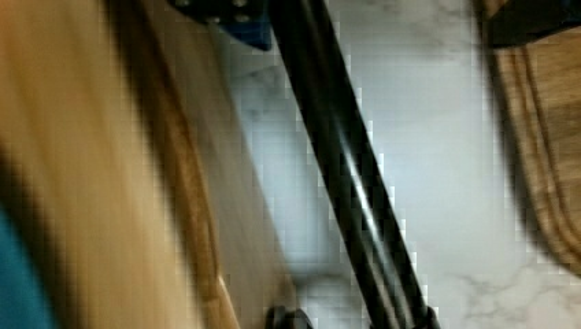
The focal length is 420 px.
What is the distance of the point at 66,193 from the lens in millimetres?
116

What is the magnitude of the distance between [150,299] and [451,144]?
0.579 ft

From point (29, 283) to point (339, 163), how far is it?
0.308 feet

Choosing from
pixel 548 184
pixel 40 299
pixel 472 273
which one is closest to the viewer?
pixel 40 299

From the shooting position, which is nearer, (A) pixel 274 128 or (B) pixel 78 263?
(B) pixel 78 263

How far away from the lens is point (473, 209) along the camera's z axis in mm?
233

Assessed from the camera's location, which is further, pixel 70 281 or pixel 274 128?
pixel 274 128

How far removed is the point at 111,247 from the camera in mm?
115

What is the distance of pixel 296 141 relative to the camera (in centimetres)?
24.0

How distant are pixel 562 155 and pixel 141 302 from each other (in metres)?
0.203

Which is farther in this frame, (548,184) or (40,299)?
(548,184)

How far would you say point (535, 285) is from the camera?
0.761 ft

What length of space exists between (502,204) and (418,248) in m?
0.051

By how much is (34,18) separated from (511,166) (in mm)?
222

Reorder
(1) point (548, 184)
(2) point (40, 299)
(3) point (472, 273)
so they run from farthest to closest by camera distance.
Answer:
(3) point (472, 273) > (1) point (548, 184) > (2) point (40, 299)

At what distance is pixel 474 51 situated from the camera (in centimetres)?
22.6

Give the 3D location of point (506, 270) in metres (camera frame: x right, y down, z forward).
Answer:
(0.115, 0.061, 0.233)

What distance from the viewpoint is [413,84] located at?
23.2 centimetres

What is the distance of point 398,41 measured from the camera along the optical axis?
0.758 ft

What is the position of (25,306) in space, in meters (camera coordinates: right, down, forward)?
(-0.062, 0.033, 0.096)

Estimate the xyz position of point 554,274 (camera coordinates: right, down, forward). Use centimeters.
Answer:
(14.0, 6.2, 23.0)

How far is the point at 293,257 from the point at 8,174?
0.156 metres

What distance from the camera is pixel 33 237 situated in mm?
117
